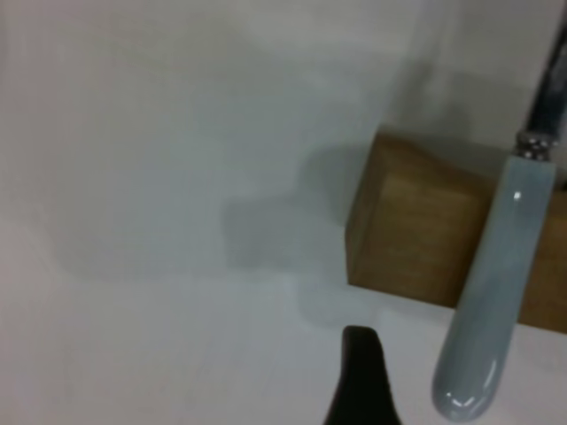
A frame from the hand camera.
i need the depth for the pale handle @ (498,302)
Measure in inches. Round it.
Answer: 5 in
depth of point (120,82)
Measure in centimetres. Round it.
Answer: 15 cm
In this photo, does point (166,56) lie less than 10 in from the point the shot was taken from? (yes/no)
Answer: yes
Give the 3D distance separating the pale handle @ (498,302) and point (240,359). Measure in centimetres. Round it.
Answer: 10 cm
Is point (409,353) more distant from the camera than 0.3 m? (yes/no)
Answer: no
